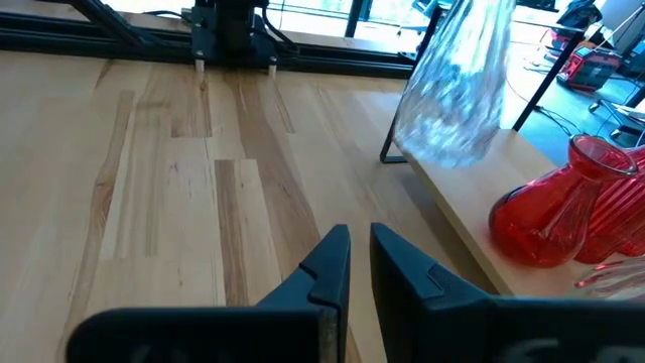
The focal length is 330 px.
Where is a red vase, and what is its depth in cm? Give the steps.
Position in the image: (538, 218)
Endpoints: (508, 255), (616, 148)
Size in the image = √((616 − 508)² + (255 − 148)²) = 152 px
Actual size ≈ 10.8 cm
Distance from the camera = focal length × actual size ÷ size in the image = 330 × 10.8 ÷ 152 = 23.4 cm
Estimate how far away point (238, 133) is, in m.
0.391
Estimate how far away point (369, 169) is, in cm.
39.5
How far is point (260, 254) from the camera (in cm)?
27.7
